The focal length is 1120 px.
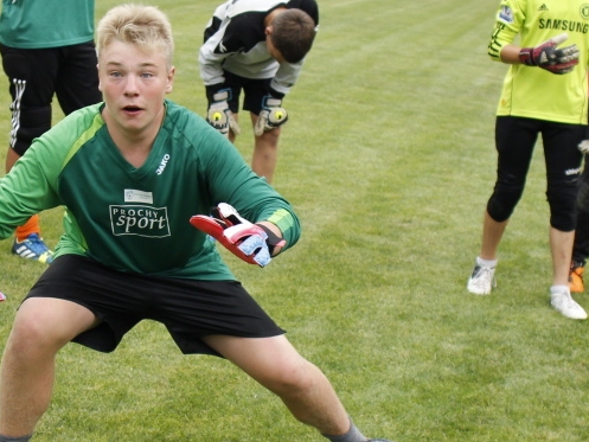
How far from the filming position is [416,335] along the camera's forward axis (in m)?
5.64

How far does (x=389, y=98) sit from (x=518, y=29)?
22.3ft

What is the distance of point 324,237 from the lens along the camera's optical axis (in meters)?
7.24

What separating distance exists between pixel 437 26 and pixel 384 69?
20.8 feet

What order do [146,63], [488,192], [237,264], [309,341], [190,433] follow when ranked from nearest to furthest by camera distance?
1. [146,63]
2. [190,433]
3. [309,341]
4. [237,264]
5. [488,192]

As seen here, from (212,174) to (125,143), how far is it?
0.30 m

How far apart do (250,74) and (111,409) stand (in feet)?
9.25

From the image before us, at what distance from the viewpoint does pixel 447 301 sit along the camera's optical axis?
622 centimetres

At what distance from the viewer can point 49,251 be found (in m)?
6.44

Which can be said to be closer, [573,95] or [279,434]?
[279,434]

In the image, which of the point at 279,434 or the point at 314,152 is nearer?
the point at 279,434

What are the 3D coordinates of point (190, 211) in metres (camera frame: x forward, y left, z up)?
(3.69, 0.34, 0.03)

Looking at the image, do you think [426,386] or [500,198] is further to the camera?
[500,198]

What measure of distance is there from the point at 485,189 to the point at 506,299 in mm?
2725

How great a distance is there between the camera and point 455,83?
14.4 metres

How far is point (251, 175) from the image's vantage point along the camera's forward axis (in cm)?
365

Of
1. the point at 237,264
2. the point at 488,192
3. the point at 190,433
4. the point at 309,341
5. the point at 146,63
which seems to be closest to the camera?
the point at 146,63

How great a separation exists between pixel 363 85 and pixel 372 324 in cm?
802

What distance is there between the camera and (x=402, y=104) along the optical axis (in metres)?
12.5

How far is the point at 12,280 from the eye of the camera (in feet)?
19.5

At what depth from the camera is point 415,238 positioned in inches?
292

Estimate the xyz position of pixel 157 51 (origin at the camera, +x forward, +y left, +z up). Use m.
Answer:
(3.45, 0.42, 0.52)

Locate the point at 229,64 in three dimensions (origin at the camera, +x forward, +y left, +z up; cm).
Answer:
(671, 39, 92)
